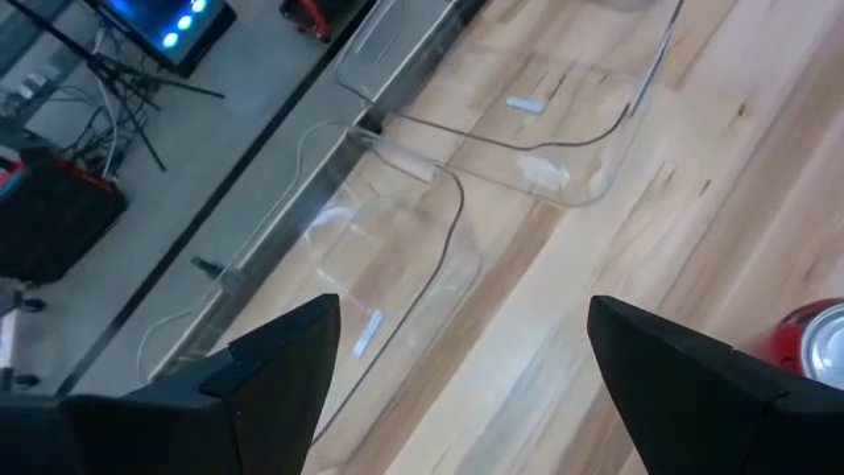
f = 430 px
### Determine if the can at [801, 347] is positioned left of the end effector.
no

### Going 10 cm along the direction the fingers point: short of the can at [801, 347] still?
no

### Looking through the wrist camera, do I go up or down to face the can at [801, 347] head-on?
down

